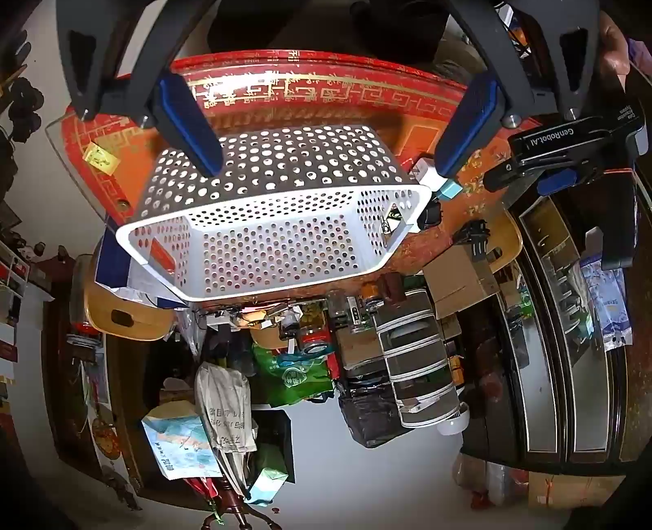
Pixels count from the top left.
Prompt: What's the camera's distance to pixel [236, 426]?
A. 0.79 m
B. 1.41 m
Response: A. 0.79 m

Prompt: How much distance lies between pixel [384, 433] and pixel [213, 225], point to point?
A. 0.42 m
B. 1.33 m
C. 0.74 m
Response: B. 1.33 m

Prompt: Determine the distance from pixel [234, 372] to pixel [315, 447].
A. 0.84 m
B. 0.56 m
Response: A. 0.84 m

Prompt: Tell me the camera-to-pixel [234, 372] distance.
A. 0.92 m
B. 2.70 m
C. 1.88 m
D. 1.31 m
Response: A. 0.92 m

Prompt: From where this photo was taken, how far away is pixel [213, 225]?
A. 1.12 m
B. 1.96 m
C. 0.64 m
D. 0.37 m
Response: D. 0.37 m

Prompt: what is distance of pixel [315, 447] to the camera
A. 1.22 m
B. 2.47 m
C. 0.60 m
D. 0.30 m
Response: A. 1.22 m

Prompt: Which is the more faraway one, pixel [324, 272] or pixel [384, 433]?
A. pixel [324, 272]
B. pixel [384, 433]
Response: B. pixel [384, 433]

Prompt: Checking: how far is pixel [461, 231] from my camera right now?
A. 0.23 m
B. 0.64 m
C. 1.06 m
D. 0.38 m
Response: B. 0.64 m

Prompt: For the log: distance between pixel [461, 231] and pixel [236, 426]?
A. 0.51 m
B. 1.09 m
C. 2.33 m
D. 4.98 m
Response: B. 1.09 m

